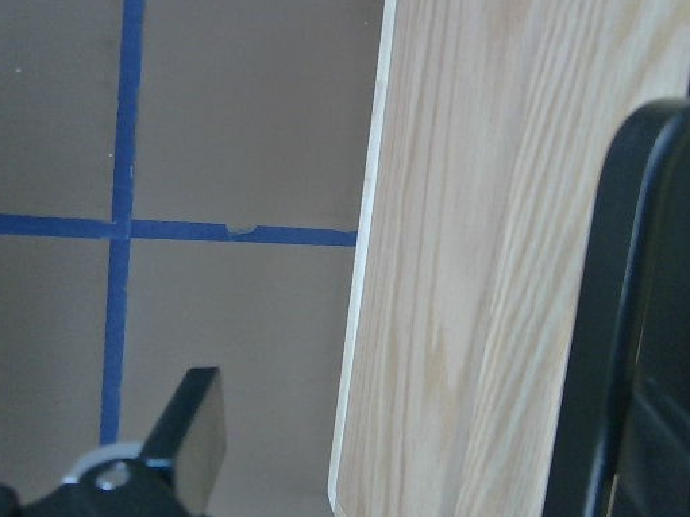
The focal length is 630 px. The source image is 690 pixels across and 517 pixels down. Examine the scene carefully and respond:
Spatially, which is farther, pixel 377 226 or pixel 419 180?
pixel 377 226

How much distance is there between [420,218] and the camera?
0.302 m

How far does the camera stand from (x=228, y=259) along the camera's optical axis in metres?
0.355

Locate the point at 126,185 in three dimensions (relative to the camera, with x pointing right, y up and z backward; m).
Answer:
(-0.112, 0.037, -0.325)

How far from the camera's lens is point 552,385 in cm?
20.9

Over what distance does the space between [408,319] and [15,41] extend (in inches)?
8.87

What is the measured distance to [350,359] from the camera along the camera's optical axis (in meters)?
0.383

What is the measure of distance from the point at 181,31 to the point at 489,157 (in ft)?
0.560

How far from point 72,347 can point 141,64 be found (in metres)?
0.152

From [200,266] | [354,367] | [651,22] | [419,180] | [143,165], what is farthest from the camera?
[354,367]

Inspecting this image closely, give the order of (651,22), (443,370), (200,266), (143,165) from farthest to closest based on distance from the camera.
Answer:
(200,266)
(143,165)
(443,370)
(651,22)

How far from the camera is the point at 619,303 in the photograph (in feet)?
0.417

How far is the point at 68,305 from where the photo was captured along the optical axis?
332 millimetres

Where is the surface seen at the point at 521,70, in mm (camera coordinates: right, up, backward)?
(65, 69, -227)

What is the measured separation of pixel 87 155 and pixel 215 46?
0.084 metres

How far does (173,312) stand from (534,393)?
0.685 ft

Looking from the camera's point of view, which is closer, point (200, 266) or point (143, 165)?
point (143, 165)

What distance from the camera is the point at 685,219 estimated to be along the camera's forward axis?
141 millimetres

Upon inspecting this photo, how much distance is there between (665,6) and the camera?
169 millimetres

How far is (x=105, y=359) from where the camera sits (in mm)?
346

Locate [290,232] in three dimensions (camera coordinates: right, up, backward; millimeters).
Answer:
(-31, 15, -363)

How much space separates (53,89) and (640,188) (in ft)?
0.899

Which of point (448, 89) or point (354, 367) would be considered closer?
point (448, 89)
